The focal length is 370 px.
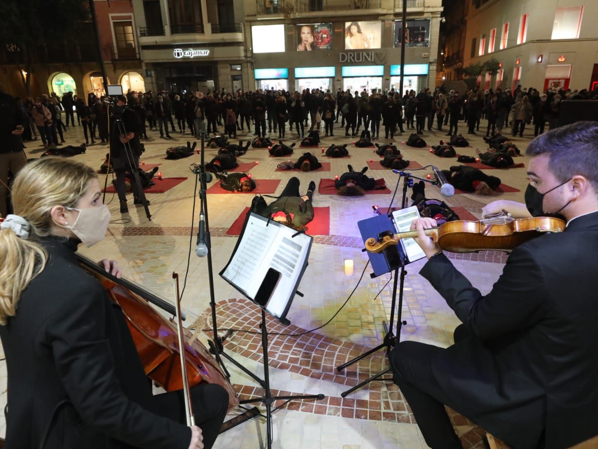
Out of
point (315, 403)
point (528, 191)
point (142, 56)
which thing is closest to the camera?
point (528, 191)

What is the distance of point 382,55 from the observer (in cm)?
2640

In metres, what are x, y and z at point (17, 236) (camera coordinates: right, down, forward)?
(-1.06, 0.05, 1.43)

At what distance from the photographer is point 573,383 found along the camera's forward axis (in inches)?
60.9

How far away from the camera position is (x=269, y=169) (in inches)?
428

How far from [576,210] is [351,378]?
2174 mm

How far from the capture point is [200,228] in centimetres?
253

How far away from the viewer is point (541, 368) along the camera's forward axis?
1.56 meters

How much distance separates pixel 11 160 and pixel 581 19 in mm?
28817

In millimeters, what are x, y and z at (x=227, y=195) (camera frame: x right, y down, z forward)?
(-1594, -645, 8416)

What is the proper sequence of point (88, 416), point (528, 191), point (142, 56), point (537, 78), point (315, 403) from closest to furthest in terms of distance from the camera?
1. point (88, 416)
2. point (528, 191)
3. point (315, 403)
4. point (537, 78)
5. point (142, 56)

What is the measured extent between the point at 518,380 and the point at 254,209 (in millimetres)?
3538

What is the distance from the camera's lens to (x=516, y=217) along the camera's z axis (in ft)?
8.72

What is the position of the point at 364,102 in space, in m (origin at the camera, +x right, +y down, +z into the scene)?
(2.77, -5.12, 15.68)

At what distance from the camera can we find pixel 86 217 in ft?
5.47

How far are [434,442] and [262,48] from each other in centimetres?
2923

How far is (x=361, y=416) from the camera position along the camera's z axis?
275cm

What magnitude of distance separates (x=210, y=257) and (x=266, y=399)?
1088 mm

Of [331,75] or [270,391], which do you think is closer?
[270,391]

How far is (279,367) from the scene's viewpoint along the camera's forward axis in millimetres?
3292

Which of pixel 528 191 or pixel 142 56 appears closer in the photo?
pixel 528 191

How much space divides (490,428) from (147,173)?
923 centimetres

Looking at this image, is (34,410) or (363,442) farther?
(363,442)
